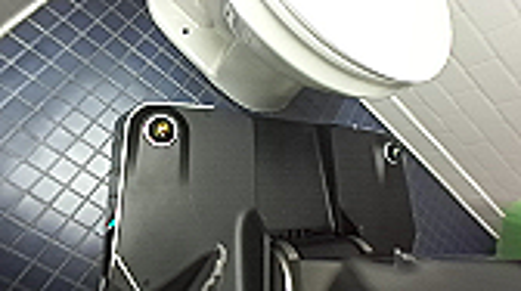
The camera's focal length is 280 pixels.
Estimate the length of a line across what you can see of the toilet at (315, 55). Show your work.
Actual size ≈ 63.9 cm
Edges: (187, 55), (448, 55)
Apparent size = 448 − 187 = 261 px
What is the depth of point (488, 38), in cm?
66.5
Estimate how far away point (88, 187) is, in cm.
67.0
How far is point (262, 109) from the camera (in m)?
0.888
